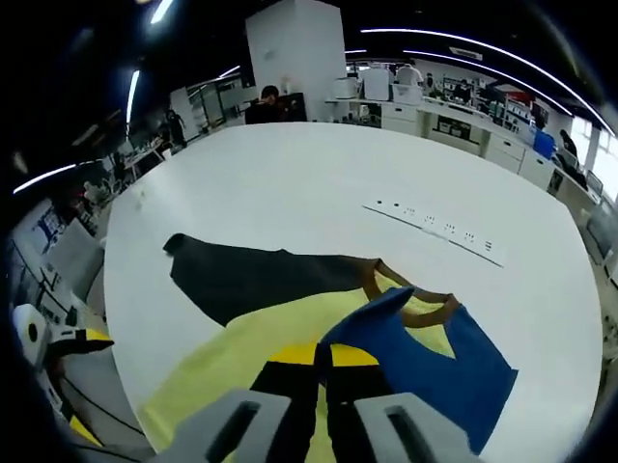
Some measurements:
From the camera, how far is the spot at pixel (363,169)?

Approximately 19.8 inches.

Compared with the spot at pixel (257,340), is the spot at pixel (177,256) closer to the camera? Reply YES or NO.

NO.

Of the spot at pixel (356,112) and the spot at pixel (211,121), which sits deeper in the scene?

The spot at pixel (211,121).

